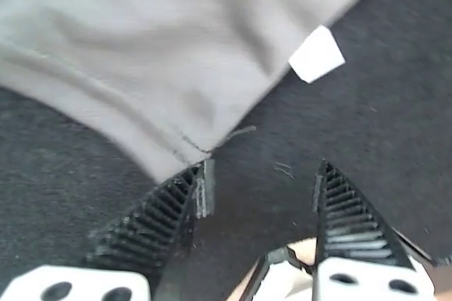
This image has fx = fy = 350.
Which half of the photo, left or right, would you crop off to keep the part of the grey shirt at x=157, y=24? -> right
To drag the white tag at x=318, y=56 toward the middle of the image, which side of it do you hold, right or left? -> left
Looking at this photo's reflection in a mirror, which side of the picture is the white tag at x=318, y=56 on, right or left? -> left
